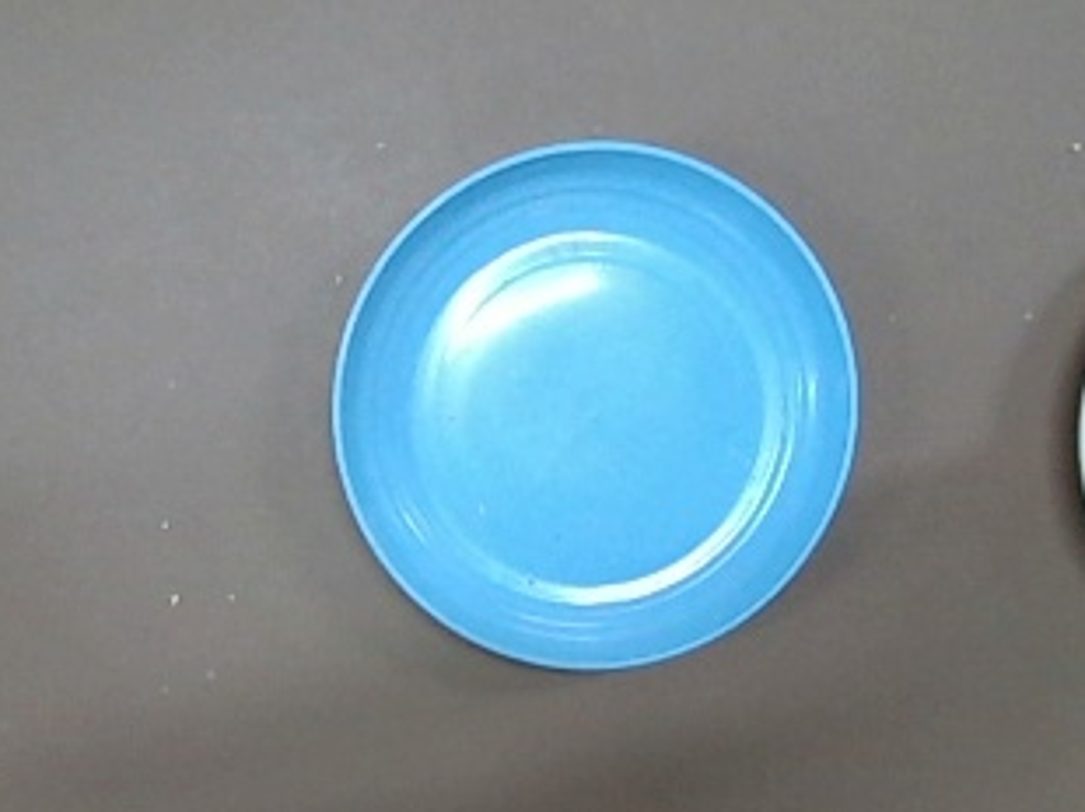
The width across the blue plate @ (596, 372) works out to 197 millimeters.
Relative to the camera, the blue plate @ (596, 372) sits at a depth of 526 millimeters.
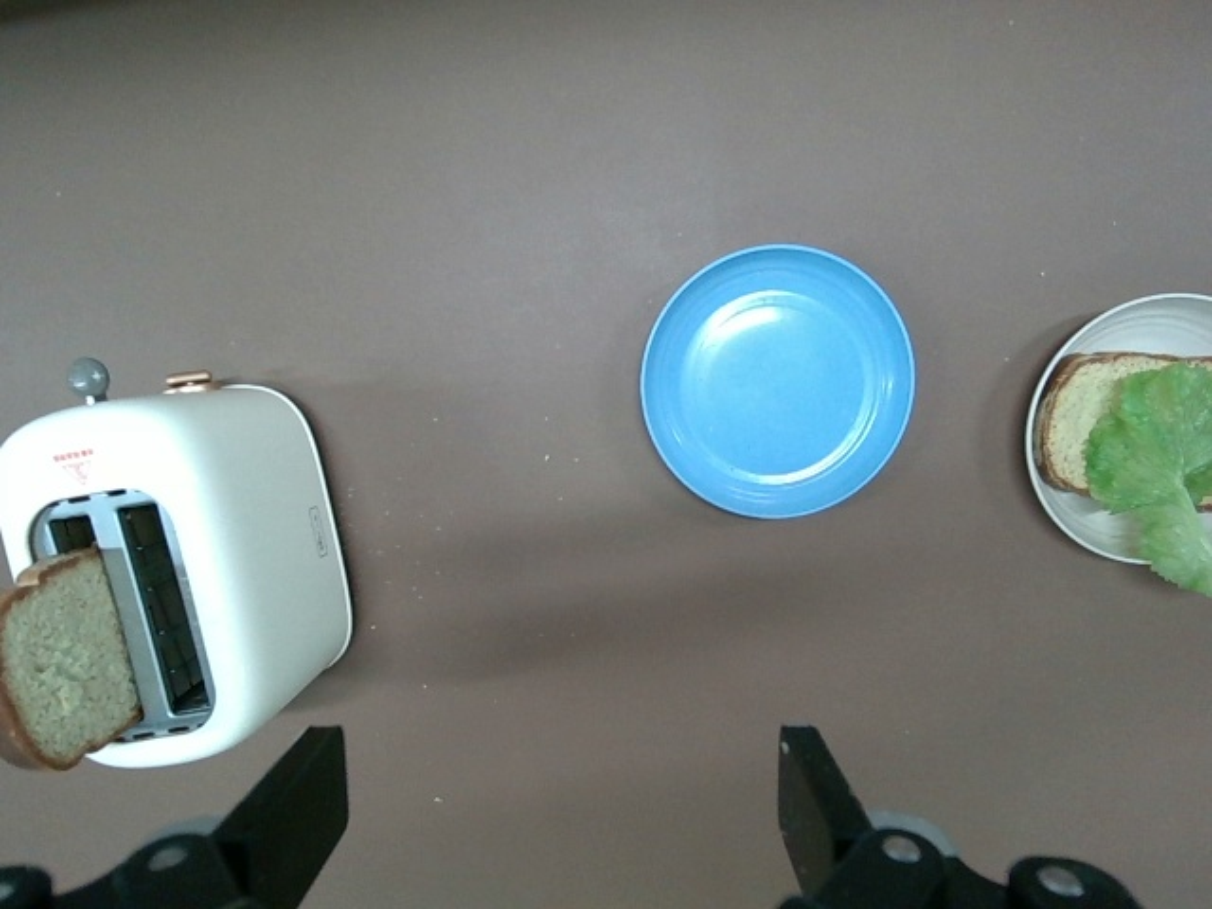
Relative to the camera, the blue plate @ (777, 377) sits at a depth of 547 millimeters.
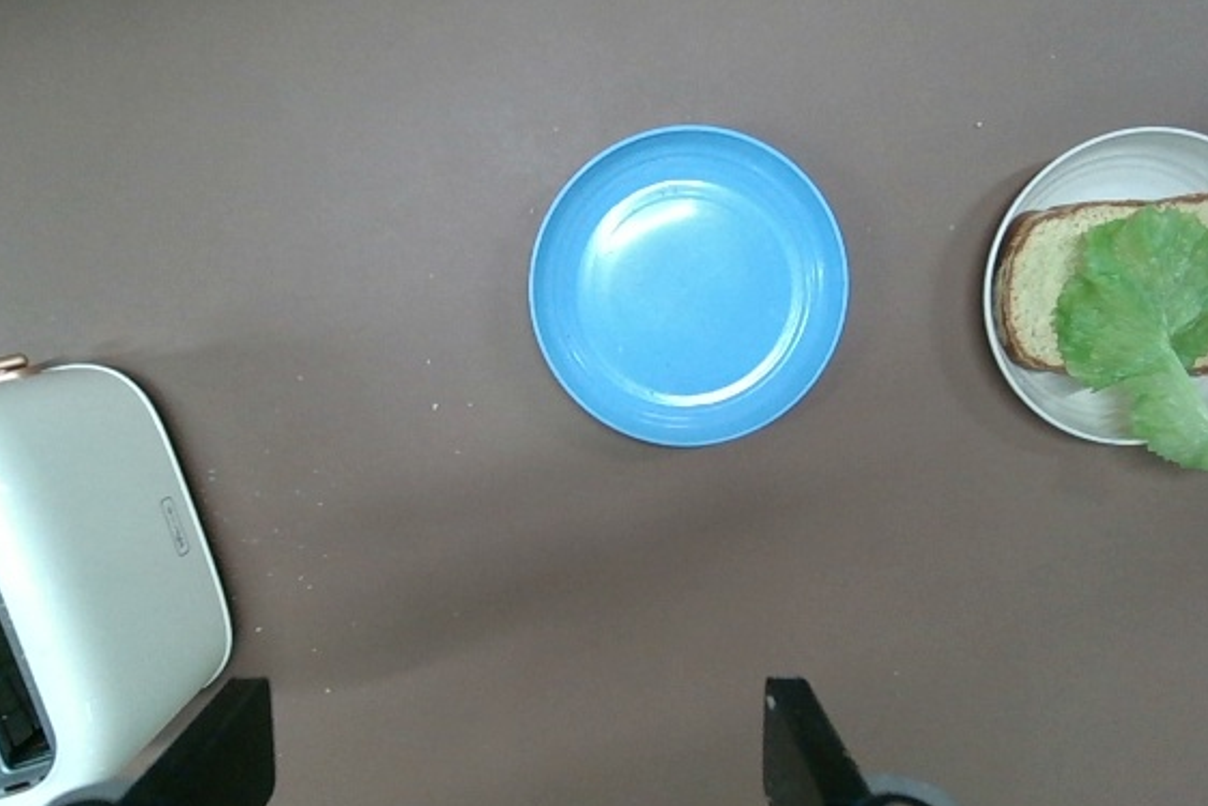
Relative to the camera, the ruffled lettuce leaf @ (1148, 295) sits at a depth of 488 millimeters.
